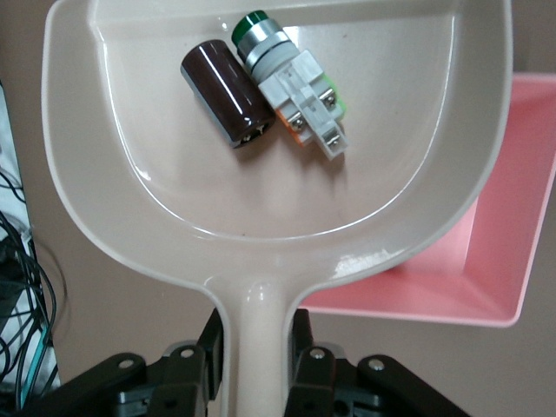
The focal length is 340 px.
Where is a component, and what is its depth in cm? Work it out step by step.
Pixel: (294, 82)
Edges: (269, 101), (320, 66)
Size in the image = sqrt((320 - 269)^2 + (101 - 66)^2) = 62 px
True size ≈ 3.3 cm
Depth = focal length * true size / size in the image = 340 * 3.3 / 62 = 18.1 cm
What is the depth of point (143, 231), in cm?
18.1
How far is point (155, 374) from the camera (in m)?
0.112
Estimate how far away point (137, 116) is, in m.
0.211
